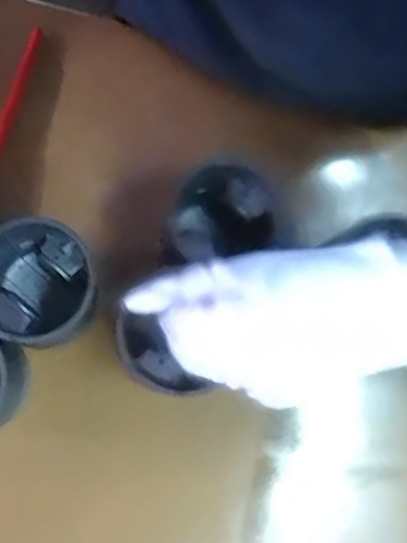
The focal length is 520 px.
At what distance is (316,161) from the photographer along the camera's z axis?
21.37 inches

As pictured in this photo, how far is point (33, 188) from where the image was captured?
0.502 meters

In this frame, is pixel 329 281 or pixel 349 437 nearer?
pixel 329 281

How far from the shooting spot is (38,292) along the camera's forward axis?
432mm

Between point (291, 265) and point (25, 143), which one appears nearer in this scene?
point (291, 265)

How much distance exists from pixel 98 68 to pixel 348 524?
1.595 ft

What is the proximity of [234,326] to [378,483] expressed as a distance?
0.273 metres

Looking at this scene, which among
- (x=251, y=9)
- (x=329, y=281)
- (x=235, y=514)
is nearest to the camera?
(x=329, y=281)

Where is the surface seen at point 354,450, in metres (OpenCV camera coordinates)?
(0.127, 0.152, 0.486)

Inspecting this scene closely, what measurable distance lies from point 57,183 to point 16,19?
199mm

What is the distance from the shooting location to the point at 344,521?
0.472 meters

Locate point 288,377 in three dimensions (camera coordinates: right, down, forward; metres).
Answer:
(0.043, 0.055, 0.289)

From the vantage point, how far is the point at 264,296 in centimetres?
29.1

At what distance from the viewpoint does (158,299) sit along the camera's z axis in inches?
12.15

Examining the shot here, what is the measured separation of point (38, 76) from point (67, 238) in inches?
8.54

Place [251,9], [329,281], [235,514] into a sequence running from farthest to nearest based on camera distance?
[235,514]
[251,9]
[329,281]

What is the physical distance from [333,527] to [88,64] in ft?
1.606

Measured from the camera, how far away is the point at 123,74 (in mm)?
546

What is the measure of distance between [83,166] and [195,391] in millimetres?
288

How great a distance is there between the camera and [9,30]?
54.3 centimetres

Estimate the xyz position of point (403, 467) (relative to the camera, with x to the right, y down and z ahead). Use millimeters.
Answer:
(166, 164, 484)

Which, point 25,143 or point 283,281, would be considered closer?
point 283,281

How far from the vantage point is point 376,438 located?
488 mm
